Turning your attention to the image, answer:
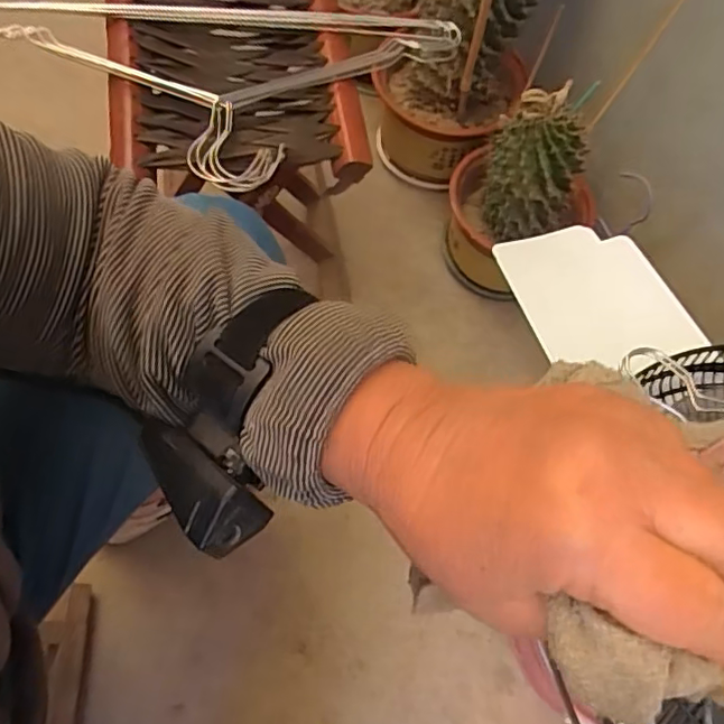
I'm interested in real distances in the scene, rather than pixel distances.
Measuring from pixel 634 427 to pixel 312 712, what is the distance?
579 mm

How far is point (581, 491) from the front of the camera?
0.601 ft

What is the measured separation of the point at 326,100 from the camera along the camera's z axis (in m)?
0.58

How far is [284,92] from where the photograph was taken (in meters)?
0.58

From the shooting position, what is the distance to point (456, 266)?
0.88 m

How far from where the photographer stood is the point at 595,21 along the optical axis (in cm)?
88.3

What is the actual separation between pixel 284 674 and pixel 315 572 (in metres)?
0.10

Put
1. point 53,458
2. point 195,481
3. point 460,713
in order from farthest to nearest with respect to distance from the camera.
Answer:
point 460,713 > point 53,458 > point 195,481

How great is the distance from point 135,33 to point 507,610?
584 mm

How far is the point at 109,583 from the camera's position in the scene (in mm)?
689

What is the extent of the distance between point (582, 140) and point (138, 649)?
722 mm

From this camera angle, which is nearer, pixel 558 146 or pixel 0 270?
pixel 0 270

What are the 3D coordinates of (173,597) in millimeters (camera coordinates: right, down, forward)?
(-199, 248, 689)

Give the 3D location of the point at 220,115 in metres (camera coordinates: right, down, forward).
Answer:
(-0.122, -0.213, 0.547)

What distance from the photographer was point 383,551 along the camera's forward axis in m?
0.73

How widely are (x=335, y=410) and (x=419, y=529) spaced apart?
0.05 meters

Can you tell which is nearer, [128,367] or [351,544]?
[128,367]

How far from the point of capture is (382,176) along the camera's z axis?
0.99 metres

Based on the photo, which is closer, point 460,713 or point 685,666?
point 685,666

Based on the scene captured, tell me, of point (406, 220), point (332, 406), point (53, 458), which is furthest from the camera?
point (406, 220)

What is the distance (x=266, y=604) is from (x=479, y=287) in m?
0.49

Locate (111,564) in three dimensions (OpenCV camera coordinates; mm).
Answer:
(-266, 215, 696)

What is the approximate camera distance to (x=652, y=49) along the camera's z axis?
666 mm
